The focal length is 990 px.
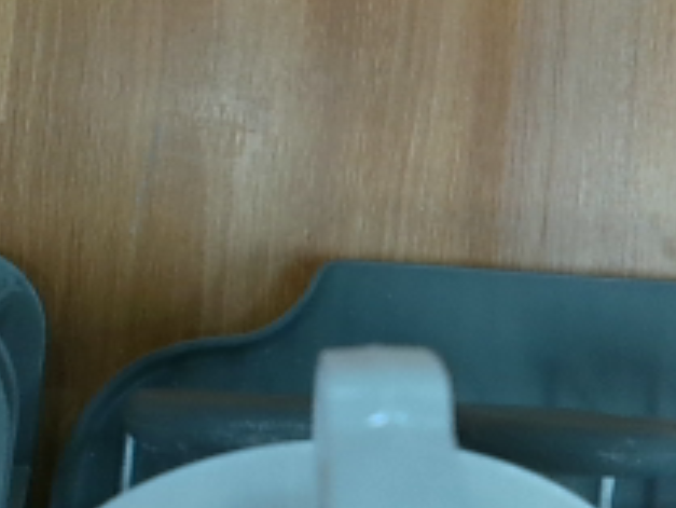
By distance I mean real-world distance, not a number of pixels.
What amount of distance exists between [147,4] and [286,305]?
0.095 m

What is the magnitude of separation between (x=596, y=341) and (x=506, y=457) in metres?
0.130

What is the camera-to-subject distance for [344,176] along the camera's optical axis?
292 mm

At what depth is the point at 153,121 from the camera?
27.9 centimetres

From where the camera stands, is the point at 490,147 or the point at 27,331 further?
the point at 490,147

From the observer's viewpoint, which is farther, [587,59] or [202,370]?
[587,59]

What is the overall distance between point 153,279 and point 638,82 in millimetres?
162

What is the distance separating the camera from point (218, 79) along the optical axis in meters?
0.282

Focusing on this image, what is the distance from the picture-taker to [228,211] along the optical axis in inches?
11.22

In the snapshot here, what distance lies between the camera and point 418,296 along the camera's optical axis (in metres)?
0.277

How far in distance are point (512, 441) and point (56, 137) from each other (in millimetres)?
163

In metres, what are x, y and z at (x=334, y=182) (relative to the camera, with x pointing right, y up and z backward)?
(-0.001, 0.021, -0.292)

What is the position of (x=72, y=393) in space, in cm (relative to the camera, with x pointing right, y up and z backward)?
(-7.4, -3.9, -27.6)

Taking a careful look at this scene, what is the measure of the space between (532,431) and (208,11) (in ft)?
0.544

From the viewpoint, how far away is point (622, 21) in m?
0.310

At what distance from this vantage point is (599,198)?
0.311 metres

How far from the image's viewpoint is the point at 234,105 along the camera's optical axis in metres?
0.284

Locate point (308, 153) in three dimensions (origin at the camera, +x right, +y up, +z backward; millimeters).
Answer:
(-9, 30, -290)

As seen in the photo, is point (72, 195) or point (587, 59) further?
point (587, 59)

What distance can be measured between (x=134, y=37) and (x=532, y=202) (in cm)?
12.9

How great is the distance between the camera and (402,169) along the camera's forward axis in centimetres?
29.6
